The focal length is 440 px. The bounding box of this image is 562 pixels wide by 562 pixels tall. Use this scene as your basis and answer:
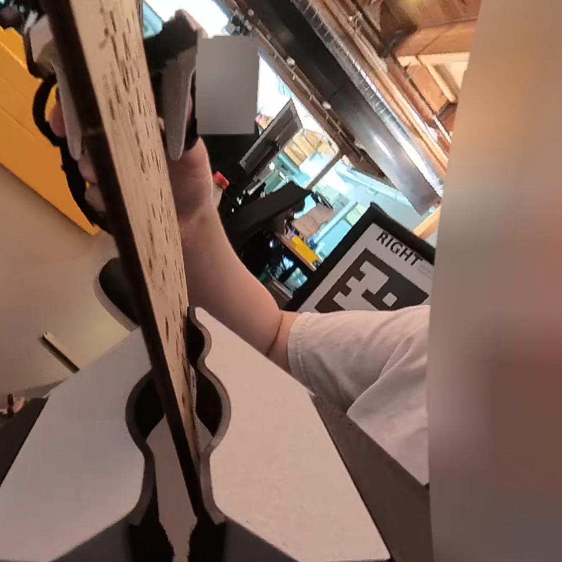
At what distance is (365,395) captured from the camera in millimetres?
425

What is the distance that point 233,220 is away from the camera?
2532 millimetres

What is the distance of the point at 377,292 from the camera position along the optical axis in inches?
36.30

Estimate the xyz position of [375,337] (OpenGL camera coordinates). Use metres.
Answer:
(0.089, -0.060, -0.463)

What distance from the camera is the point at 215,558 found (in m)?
0.070

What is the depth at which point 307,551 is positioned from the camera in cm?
6.2

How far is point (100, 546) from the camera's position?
5.8 cm

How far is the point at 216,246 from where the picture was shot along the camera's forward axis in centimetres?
40.2

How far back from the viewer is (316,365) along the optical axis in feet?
1.540

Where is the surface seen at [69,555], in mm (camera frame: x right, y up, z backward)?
(-30, -40, -54)
